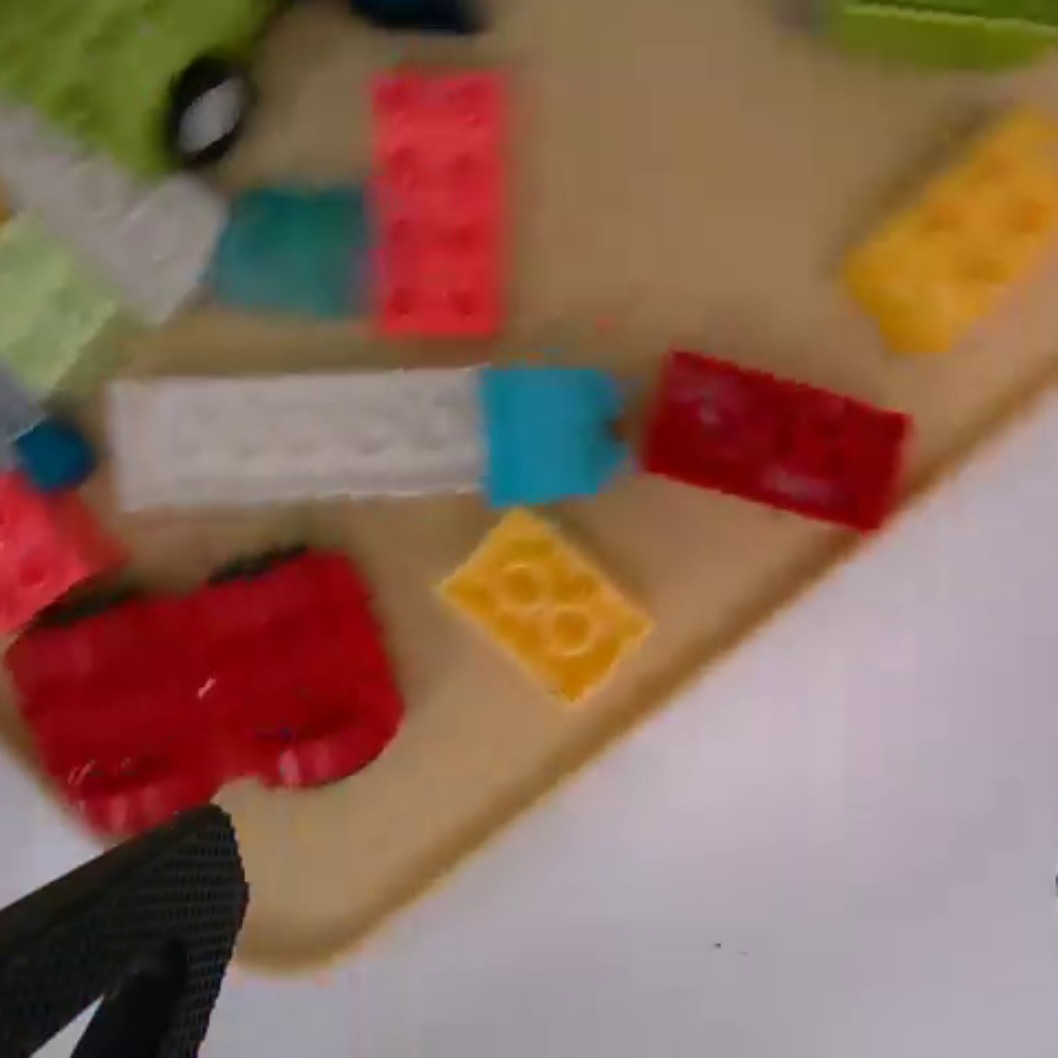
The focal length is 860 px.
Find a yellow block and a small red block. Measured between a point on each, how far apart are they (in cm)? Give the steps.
Yellow block: pixel (527, 589), depth ≈ 22.8 cm
Small red block: pixel (18, 545), depth ≈ 22.0 cm
Gap in the image plane ≈ 13.1 cm
Depth gap = 22.8 − 22.0 = 0.8 cm
Total distance = √(gap in the image plane² + depth gap²) = √(13.1² + 0.8²) = 13.1 cm
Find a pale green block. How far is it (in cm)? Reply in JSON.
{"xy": [27, 307], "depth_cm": 21.4}
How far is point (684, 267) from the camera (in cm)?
23.2
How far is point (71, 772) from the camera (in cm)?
22.4
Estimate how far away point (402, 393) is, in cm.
22.4
